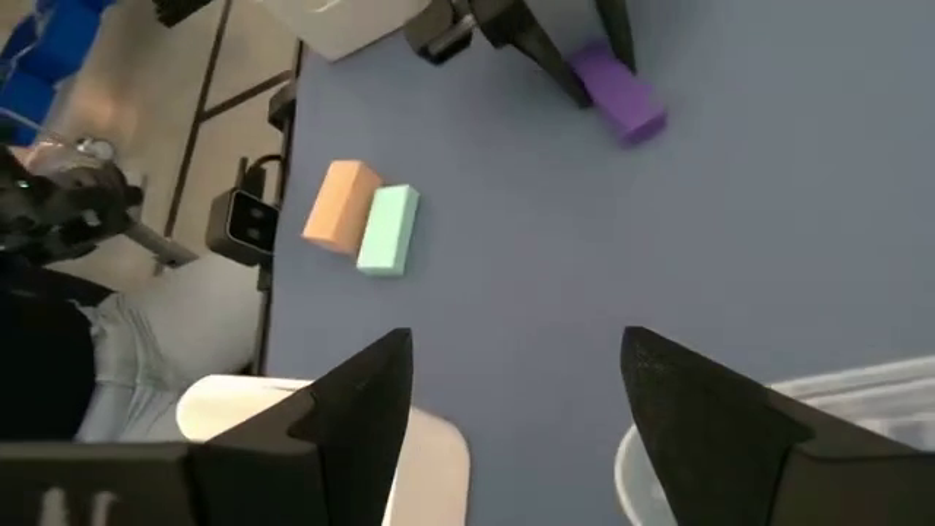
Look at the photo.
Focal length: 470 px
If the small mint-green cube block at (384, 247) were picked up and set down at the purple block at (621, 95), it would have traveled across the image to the right.
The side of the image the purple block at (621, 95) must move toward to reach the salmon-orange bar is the left.
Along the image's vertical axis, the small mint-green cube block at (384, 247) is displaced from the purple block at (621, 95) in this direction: down.
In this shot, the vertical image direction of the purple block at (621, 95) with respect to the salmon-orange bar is up.
